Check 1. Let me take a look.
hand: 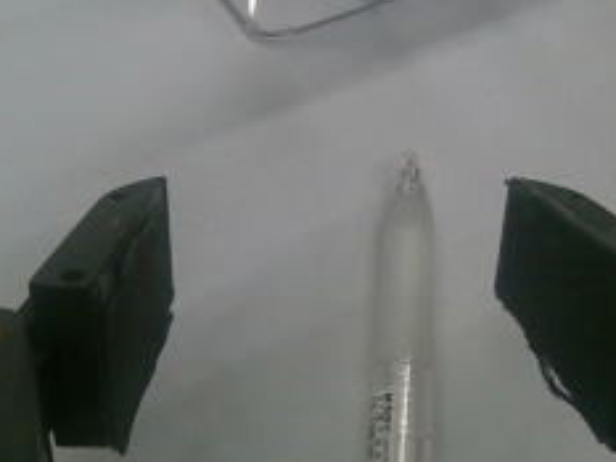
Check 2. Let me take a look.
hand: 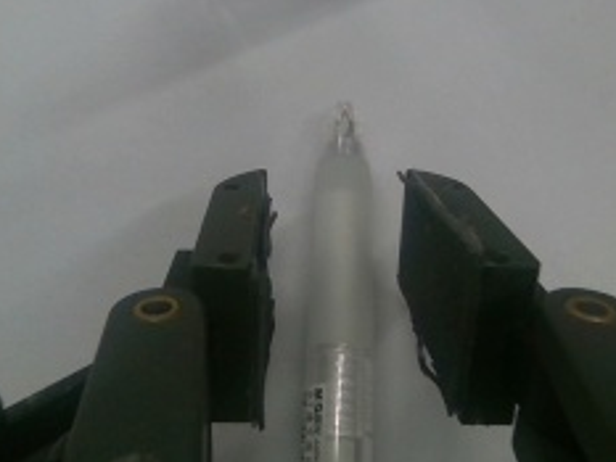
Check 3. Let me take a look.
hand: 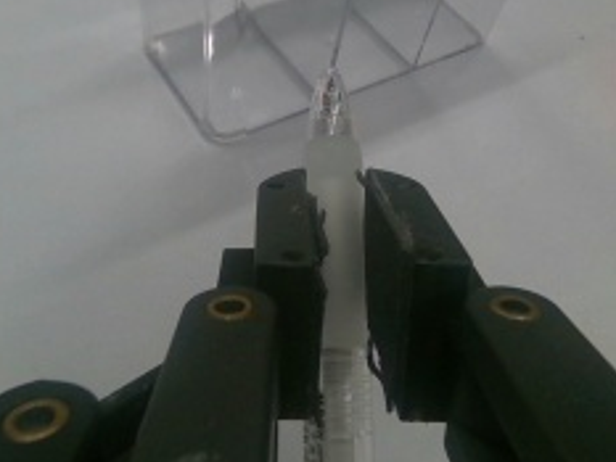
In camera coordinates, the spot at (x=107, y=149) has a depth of eighteen centimetres.
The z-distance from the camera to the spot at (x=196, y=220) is seventeen centimetres.
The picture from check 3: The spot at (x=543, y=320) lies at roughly seven centimetres from the camera.
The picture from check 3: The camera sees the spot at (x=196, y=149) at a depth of eighteen centimetres.
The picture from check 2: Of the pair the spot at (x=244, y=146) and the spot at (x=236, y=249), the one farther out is the spot at (x=244, y=146).
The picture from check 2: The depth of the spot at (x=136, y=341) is six centimetres.
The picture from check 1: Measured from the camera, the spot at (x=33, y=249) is twelve centimetres away.
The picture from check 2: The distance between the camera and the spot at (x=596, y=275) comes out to twelve centimetres.
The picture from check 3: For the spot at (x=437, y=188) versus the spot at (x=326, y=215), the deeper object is the spot at (x=437, y=188).
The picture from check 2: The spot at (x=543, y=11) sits fifteen centimetres from the camera.
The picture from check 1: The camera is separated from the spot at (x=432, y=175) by fifteen centimetres.
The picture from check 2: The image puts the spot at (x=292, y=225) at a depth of twelve centimetres.
